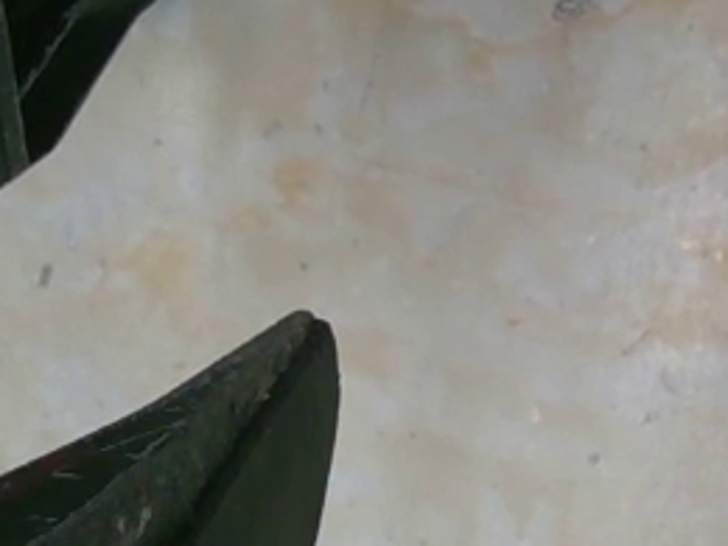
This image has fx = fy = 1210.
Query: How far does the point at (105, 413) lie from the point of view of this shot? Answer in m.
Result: 0.365 meters.
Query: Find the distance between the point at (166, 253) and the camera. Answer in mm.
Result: 347 millimeters.
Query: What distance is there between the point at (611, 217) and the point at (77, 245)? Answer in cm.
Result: 15.4 centimeters.
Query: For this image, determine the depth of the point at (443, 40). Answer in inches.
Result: 11.8 inches.
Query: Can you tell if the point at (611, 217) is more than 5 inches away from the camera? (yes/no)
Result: Yes.
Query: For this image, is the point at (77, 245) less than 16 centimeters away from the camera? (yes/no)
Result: No.
